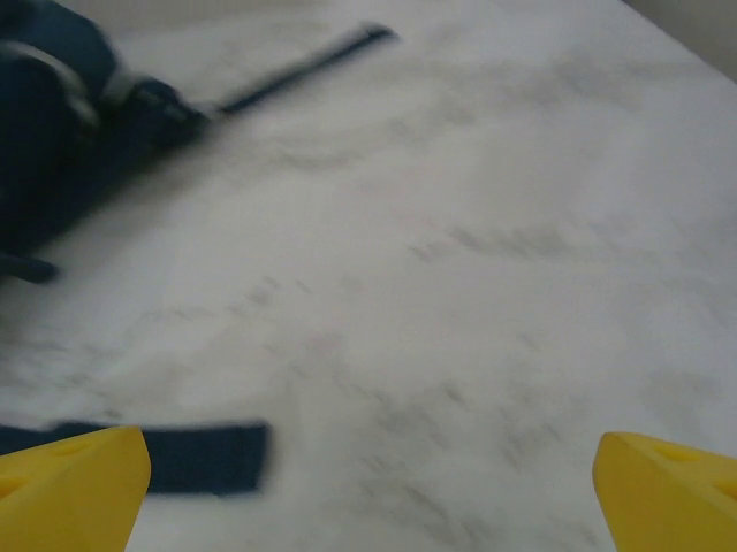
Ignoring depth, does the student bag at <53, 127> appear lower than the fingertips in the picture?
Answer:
No
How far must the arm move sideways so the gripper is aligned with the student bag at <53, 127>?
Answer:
Left by 0.165 m
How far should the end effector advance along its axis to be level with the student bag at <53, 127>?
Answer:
0.172 m
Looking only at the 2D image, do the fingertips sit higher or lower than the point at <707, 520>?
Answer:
Higher
